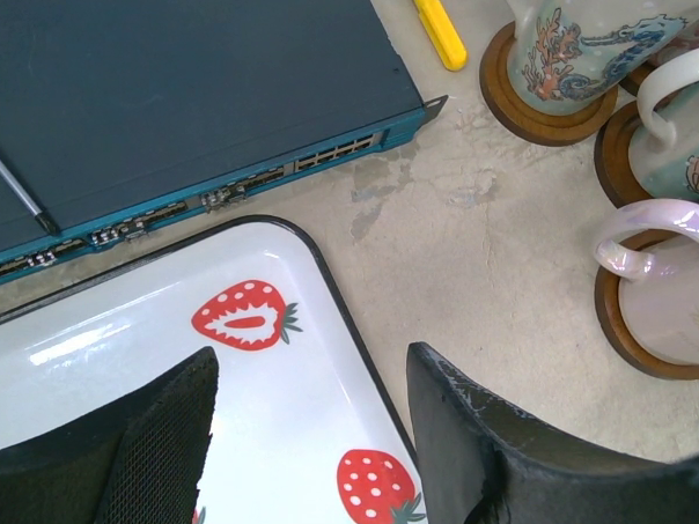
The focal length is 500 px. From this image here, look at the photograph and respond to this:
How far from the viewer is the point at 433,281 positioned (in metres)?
0.350

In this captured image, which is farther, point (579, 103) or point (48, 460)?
point (579, 103)

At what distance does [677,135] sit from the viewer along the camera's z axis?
32.5cm

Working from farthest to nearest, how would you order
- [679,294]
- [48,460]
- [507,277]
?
[507,277] > [679,294] > [48,460]

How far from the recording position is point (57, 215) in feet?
0.935

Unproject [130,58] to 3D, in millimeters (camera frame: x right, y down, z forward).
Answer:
(-140, -130, 314)

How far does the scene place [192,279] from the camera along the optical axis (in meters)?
0.324

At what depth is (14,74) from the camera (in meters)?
0.302

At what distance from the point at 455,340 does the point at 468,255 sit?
2.45 inches

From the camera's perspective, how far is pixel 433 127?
14.90 inches

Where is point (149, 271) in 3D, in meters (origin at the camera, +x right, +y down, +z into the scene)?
(-0.129, 0.006, 0.318)

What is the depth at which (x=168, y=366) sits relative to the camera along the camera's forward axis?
0.311 metres

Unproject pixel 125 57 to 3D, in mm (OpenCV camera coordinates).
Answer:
(-143, -130, 314)

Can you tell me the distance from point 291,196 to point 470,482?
28.9cm

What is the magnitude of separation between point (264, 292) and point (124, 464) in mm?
252

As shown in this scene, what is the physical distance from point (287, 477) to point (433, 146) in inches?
9.91

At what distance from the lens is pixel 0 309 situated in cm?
30.8

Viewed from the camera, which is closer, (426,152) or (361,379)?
(361,379)

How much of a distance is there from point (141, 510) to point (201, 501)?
0.240m

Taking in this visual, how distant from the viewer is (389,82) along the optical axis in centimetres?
33.3

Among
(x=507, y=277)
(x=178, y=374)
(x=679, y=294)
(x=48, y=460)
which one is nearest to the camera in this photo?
(x=48, y=460)

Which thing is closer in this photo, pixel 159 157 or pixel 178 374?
pixel 178 374

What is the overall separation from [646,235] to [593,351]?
9.3cm
